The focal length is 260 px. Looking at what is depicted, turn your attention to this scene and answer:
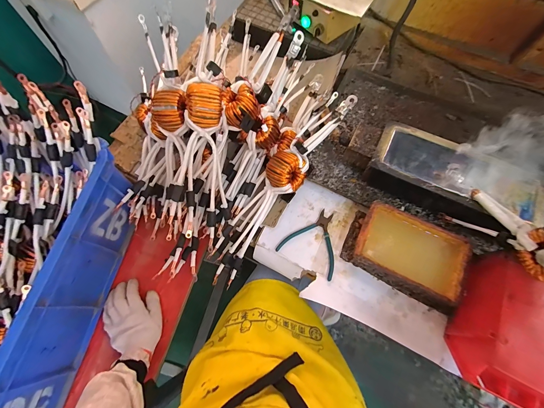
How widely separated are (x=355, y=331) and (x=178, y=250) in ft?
3.489

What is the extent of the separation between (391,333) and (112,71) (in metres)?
1.772

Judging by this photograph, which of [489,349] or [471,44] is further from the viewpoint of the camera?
[471,44]

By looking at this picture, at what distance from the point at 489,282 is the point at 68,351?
0.806m

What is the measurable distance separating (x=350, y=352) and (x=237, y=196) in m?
1.066

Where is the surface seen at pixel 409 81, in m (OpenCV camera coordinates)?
(0.405, -0.361, 0.761)

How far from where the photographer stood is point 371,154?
0.561m

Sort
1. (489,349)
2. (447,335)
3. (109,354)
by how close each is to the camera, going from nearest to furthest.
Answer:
(489,349)
(447,335)
(109,354)

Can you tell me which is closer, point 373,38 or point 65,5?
point 373,38

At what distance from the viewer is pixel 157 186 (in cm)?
61.1

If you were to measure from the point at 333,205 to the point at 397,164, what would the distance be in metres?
0.160

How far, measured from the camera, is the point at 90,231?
1.680 feet

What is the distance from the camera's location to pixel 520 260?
1.358ft

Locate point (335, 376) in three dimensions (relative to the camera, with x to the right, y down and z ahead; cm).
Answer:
(11.6, 31.5, 47.0)

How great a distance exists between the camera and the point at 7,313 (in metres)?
0.437

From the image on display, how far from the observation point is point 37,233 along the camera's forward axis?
19.48 inches

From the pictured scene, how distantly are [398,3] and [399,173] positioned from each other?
24.65 inches

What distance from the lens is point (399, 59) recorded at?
0.789 meters

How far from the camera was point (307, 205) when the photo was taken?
0.597m

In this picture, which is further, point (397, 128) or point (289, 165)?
point (397, 128)

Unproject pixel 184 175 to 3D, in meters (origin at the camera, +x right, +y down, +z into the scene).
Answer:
(-0.172, -0.055, 0.506)

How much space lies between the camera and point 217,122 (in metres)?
0.509

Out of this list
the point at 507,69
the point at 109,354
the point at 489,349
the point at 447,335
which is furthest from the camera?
the point at 507,69
